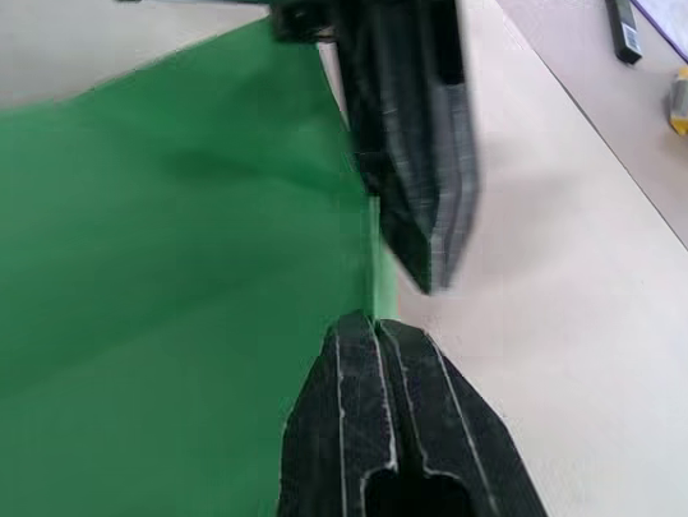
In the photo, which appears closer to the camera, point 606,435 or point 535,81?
point 606,435

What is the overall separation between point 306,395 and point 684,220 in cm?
26.3

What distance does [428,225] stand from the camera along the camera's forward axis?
11.5cm

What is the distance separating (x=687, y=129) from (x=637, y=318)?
5.63 inches

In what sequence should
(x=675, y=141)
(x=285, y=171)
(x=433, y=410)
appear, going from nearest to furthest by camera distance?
(x=433, y=410)
(x=285, y=171)
(x=675, y=141)

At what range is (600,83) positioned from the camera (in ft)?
0.948

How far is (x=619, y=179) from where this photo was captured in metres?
0.262

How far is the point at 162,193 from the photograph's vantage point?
0.447 feet

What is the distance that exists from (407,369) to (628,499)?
5.35 inches

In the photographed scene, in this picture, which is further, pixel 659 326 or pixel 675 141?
pixel 675 141

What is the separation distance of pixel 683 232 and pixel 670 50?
0.634ft

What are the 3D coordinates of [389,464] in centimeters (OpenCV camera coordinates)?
(0.5, 2.4, 5.8)

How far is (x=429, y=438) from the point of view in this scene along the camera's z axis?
0.062 m

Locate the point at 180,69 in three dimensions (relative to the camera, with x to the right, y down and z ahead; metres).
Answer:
(-0.050, -0.058, 0.154)

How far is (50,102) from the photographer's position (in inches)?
5.70

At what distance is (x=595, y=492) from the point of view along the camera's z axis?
0.509 ft

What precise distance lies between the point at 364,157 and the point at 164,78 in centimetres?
7.2

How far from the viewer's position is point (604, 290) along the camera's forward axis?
0.679 ft

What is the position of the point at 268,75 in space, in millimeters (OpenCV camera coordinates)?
(-24, -59, 163)

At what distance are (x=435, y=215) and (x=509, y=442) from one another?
0.060 metres

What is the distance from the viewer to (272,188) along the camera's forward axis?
0.147 m

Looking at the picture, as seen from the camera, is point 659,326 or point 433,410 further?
point 659,326

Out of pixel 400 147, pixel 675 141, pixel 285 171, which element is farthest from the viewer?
pixel 675 141
